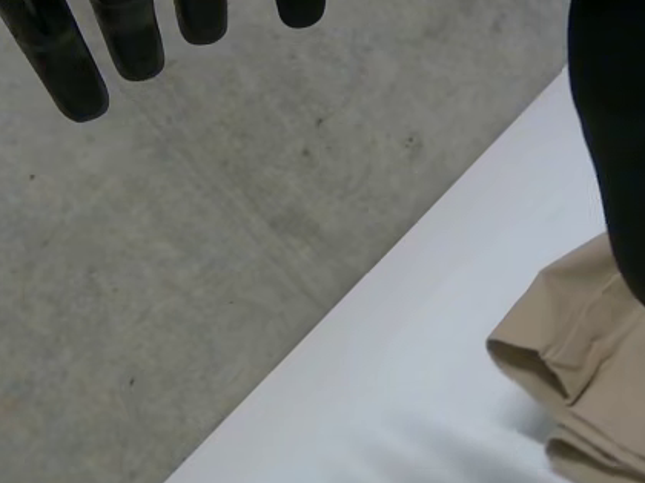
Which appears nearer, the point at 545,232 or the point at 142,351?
the point at 545,232

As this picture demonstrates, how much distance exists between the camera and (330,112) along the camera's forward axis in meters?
0.701

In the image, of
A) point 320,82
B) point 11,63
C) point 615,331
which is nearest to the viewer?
point 615,331

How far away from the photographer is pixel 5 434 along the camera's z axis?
575 mm

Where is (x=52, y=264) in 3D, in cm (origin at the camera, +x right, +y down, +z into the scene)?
(-26.7, 2.3, 59.3)

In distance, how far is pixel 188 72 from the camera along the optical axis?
64.5 centimetres

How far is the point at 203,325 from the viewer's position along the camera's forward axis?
644 mm

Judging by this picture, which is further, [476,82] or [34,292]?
[476,82]

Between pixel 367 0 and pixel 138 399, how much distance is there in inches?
20.57

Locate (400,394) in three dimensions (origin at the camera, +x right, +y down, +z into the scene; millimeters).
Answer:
(55, 110, 429)

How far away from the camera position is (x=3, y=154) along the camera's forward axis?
1.904ft

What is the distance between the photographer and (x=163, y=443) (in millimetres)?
626

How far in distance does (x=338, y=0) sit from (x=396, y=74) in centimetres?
10.9

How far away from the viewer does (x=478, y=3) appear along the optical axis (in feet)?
2.542

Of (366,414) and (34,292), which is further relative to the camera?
(34,292)

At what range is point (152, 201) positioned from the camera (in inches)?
24.74

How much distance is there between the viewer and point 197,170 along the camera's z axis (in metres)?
0.646

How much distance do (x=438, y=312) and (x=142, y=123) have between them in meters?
0.361

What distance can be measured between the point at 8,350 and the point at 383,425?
385 mm

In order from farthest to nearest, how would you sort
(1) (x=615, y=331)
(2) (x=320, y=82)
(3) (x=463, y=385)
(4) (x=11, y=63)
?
(2) (x=320, y=82) → (4) (x=11, y=63) → (3) (x=463, y=385) → (1) (x=615, y=331)

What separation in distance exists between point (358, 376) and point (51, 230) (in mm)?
336

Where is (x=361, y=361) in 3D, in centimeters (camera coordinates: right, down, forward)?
(3.4, 10.4, 52.0)

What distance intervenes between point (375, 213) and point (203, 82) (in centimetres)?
24.5
